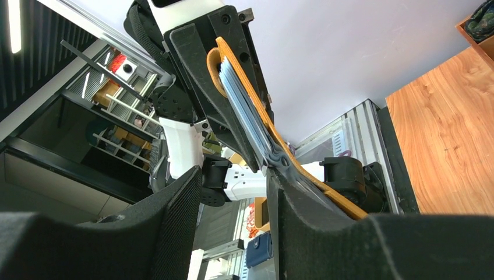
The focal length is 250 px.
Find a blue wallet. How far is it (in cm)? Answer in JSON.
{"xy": [260, 246], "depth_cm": 71.5}
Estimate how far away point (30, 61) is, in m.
3.204
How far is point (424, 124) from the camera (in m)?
0.506
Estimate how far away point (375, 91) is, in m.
0.662
